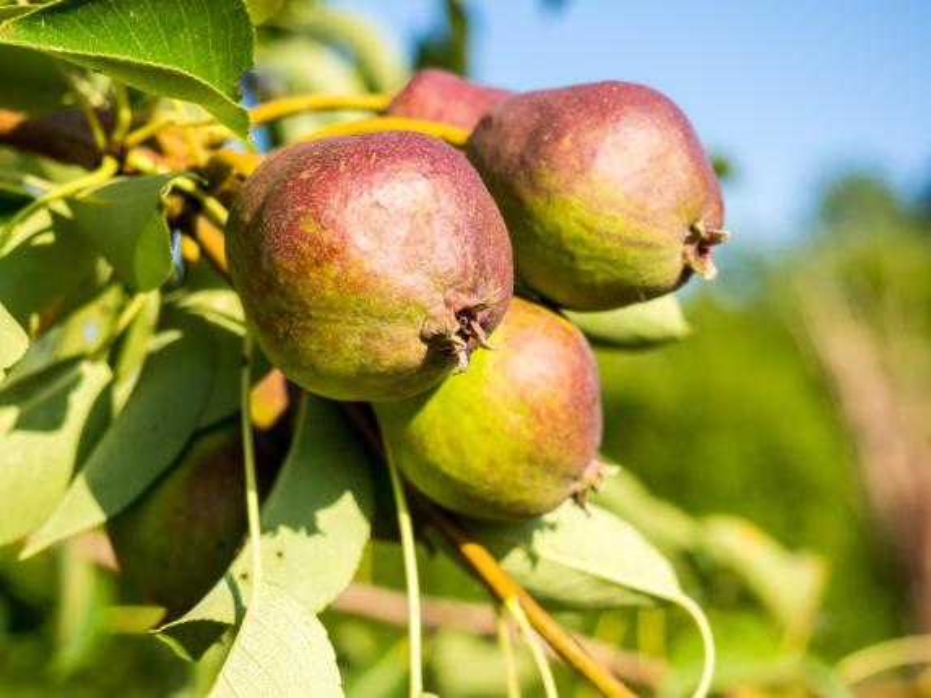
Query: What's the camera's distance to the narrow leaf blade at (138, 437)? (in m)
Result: 0.349 m.
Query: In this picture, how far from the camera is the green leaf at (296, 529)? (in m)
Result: 0.332 m.
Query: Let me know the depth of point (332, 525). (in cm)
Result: 33.5 cm.
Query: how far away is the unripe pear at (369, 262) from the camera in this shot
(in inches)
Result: 11.1 in.
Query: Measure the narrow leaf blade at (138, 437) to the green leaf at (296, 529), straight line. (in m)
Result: 0.042 m.
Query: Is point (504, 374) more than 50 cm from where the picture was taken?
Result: No.
